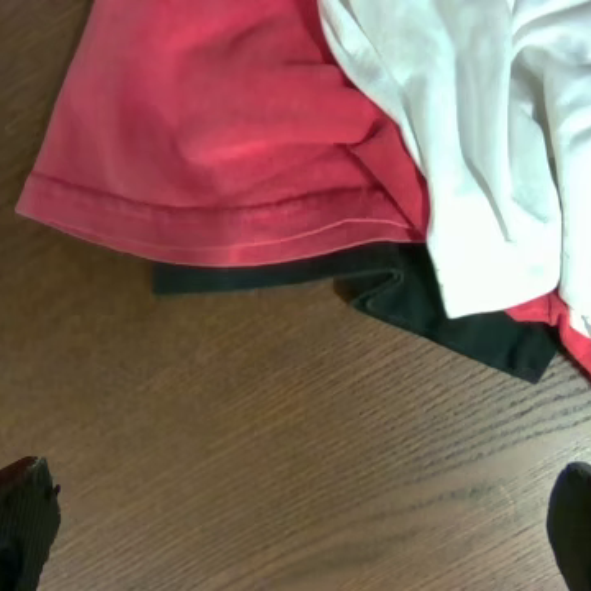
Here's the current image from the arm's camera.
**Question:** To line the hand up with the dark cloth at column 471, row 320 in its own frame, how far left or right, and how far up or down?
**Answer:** 6.3 centimeters right / 2.1 centimeters down

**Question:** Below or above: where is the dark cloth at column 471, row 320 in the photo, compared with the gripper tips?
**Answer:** above

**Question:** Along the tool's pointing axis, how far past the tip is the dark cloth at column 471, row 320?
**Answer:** 10.6 centimeters

